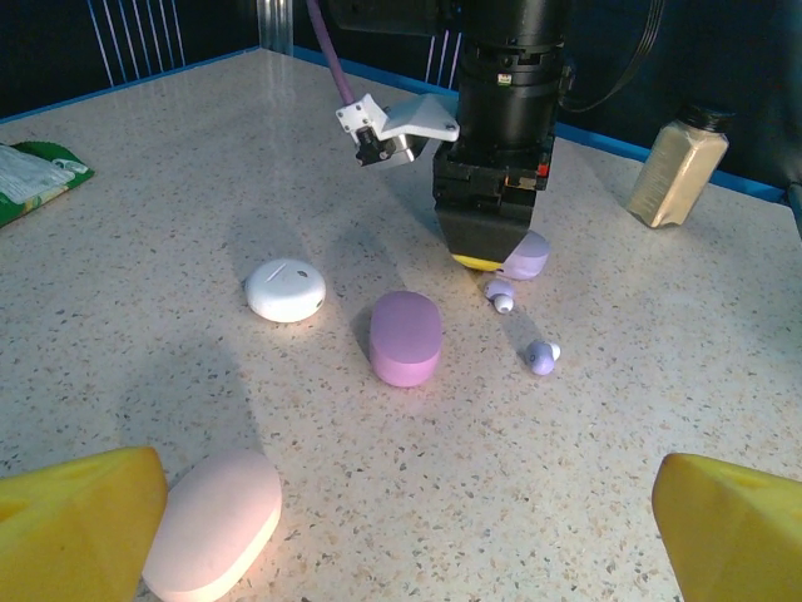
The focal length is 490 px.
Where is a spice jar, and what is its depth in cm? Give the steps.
Location: (677, 169)
Edges: (650, 151), (709, 180)
Size in the image = sqrt((709 - 650)**2 + (180 - 151)**2) = 66 px
True size ~ 5.4 cm
Depth = focal length * true size / size in the image = 490 * 5.4 / 66 = 40.1 cm
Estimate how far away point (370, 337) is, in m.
0.27
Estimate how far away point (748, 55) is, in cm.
52.2
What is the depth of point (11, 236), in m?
0.33
